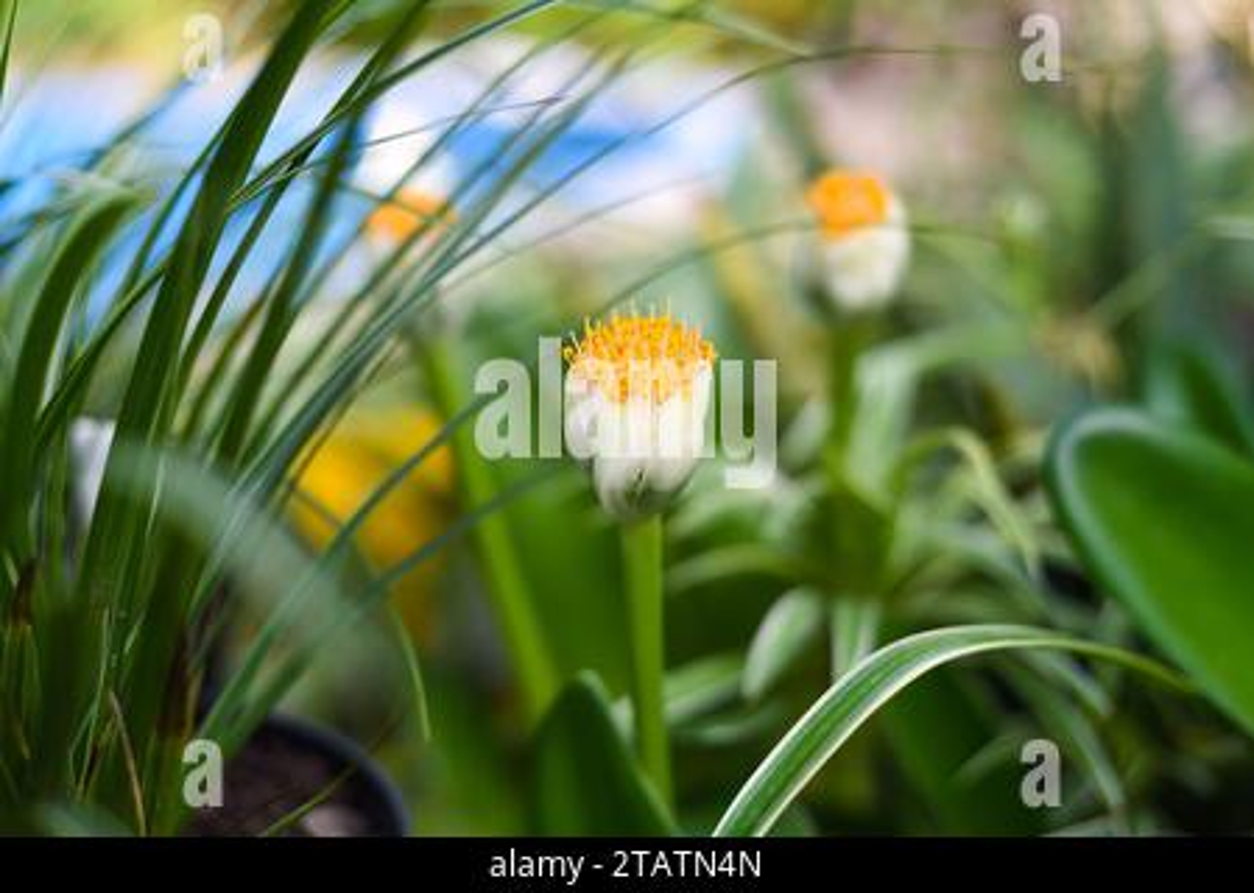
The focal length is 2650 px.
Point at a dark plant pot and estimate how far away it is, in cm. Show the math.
Pixel: (303, 782)
Opposite edges: (194, 810), (397, 791)
Span in the image = sqrt((397 - 194)^2 + (810 - 791)^2) = 204 px
Real span ≈ 7.4 cm
Depth = focal length * real span / span in the image = 2650 * 7.4 / 204 = 96.1 cm
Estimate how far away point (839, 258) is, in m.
1.063
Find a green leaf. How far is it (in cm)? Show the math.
Pixel: (872, 699)
Opposite edges: (716, 833), (1096, 643)
Span in the image = sqrt((1096 - 716)^2 + (833 - 643)^2) = 425 px
Real span ≈ 12.9 cm
Depth = focal length * real span / span in the image = 2650 * 12.9 / 425 = 80.4 cm
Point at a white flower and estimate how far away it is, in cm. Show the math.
Pixel: (638, 408)
Opposite edges: (632, 517), (643, 316)
Span in the image = sqrt((643 - 632)^2 + (517 - 316)^2) = 201 px
Real span ≈ 6.6 cm
Depth = focal length * real span / span in the image = 2650 * 6.6 / 201 = 87.0 cm
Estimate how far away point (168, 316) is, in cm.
76.3
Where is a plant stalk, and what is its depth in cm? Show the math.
Pixel: (646, 648)
Opposite edges: (640, 520), (663, 802)
Span in the image = sqrt((663 - 640)^2 + (802 - 520)^2) = 283 px
Real span ≈ 9.7 cm
Depth = focal length * real span / span in the image = 2650 * 9.7 / 283 = 90.8 cm
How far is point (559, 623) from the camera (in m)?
1.116
